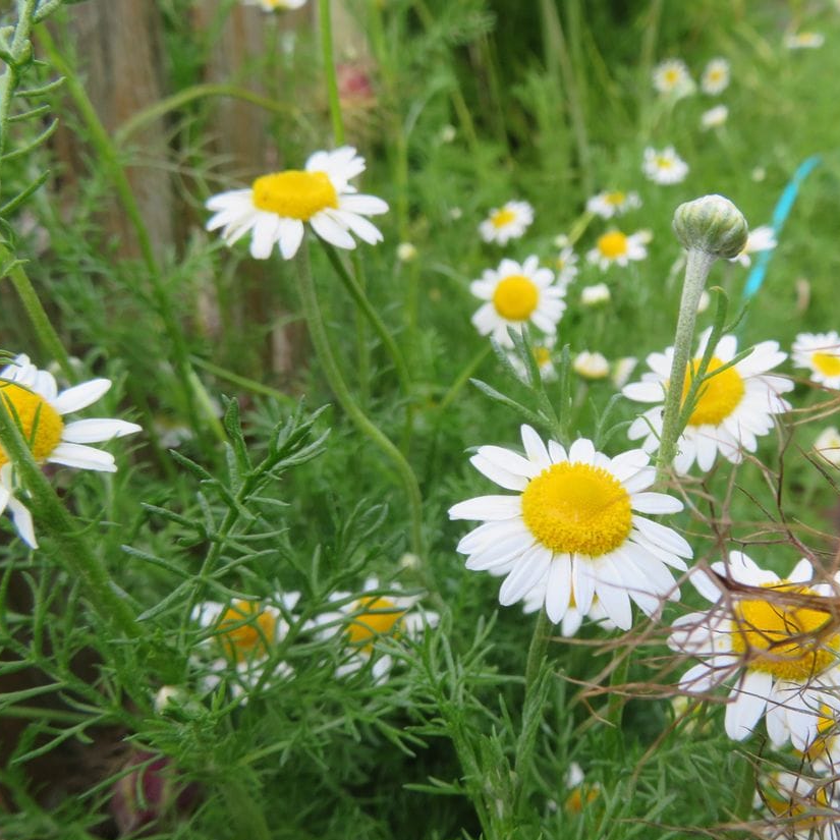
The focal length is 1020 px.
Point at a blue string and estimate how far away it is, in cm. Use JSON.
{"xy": [777, 226], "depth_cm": 24.5}
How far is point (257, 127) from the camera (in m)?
0.271
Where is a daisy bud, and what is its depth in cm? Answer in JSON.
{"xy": [711, 226], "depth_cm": 12.6}
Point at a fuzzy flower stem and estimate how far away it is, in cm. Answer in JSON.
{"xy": [353, 404], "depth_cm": 15.6}
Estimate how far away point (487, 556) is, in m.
0.122
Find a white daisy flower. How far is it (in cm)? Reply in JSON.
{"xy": [574, 527], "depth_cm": 12.2}
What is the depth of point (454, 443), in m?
0.211
